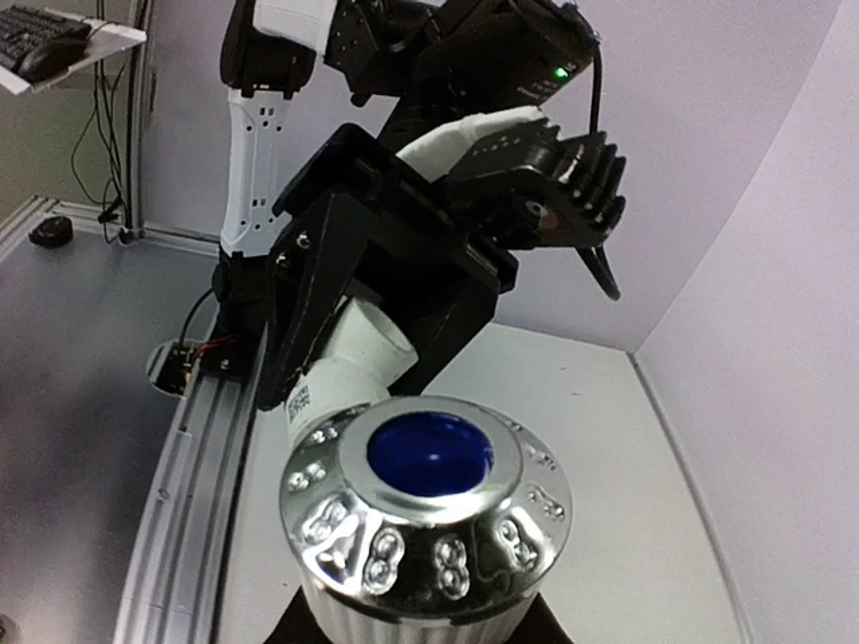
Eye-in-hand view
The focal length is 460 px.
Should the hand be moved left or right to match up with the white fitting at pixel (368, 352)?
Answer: Left.
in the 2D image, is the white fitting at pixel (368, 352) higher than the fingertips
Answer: Yes.
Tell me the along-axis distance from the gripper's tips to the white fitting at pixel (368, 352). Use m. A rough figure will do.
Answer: Roughly 0.07 meters.
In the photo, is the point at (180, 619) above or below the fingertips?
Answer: Below.
